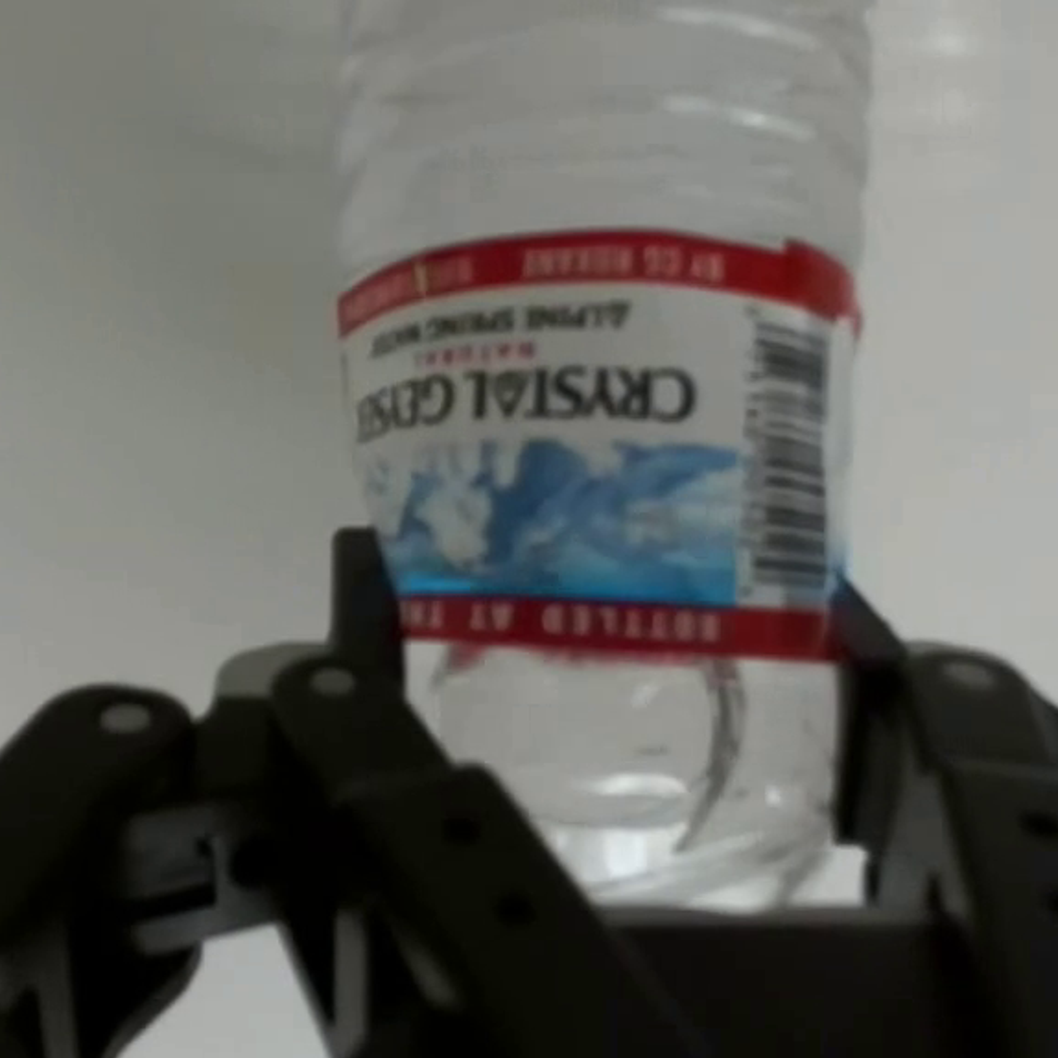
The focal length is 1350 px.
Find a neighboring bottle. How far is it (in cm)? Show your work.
Position in the image: (605, 8)
Endpoints: (341, 333), (851, 349)
Size in the image = √((851 − 341)² + (349 − 333)²) = 510 px
Physical size ≈ 5.4 cm
Distance = focal length × physical size / size in the image = 1350 × 5.4 / 510 = 14.3 cm
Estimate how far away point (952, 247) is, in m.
0.217
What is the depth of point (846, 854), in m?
0.141
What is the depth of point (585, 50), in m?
0.138
